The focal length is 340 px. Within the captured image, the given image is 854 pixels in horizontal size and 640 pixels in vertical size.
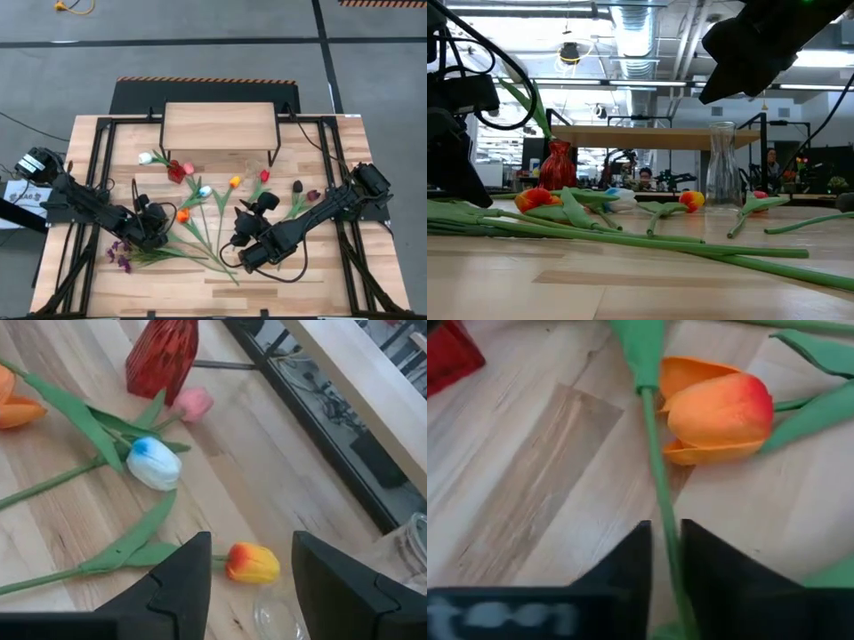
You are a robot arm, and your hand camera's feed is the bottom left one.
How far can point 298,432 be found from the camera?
497 millimetres

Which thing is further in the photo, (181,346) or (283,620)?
(181,346)

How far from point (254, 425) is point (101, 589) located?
0.292m

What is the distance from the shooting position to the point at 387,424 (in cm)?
25.9

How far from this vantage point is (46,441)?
0.849 ft

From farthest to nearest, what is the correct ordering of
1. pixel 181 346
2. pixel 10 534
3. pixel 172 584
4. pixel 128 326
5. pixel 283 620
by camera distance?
pixel 128 326 > pixel 181 346 > pixel 283 620 > pixel 10 534 > pixel 172 584

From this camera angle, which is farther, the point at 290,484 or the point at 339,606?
the point at 290,484

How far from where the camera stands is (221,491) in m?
0.333

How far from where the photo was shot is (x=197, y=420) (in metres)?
0.379

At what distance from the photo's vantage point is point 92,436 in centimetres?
25.5

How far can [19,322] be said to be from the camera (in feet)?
1.039

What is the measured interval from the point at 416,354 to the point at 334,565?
327.0 cm

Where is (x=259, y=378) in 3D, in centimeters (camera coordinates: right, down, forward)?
(7.2, -15.9, 52.8)

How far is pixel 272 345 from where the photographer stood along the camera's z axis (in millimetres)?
527

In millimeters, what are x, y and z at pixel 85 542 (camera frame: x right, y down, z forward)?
(-87, 42, 231)

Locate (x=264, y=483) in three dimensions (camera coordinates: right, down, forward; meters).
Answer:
(0.058, 0.004, 0.378)

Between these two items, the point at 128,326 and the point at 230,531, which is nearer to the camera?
the point at 230,531

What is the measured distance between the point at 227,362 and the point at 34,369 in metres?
0.278

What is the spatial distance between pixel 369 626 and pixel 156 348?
31.5cm

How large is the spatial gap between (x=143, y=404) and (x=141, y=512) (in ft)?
0.422

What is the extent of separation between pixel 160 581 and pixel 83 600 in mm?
164

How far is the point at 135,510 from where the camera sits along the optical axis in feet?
0.878

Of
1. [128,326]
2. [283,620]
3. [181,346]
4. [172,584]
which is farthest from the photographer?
[128,326]
